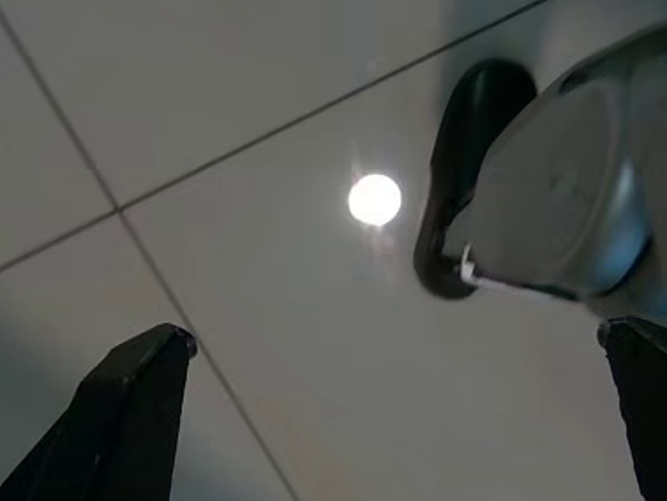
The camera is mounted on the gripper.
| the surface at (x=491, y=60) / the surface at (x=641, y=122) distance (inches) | 15.5 |
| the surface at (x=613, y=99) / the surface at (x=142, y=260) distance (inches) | 20.7 |
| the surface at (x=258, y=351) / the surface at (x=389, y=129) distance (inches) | 10.0 |
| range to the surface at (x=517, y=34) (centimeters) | 58.9 |
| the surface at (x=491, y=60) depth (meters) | 0.593 |
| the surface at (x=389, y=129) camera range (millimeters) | 628 |
